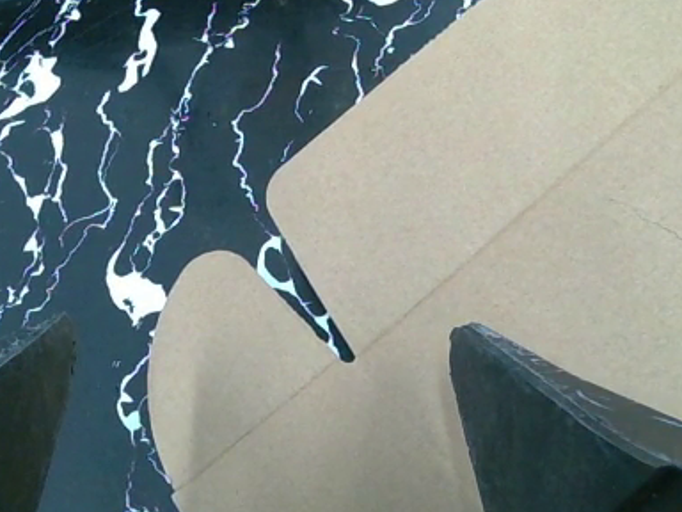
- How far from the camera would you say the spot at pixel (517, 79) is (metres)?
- 0.222 metres
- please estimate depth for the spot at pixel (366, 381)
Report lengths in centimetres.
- 18.6 centimetres
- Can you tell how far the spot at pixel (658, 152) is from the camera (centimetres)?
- 19.8 centimetres
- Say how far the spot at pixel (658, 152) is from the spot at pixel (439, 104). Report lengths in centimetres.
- 6.5 centimetres
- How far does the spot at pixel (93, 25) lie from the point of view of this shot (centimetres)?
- 31.3 centimetres
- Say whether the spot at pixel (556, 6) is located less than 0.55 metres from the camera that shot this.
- yep
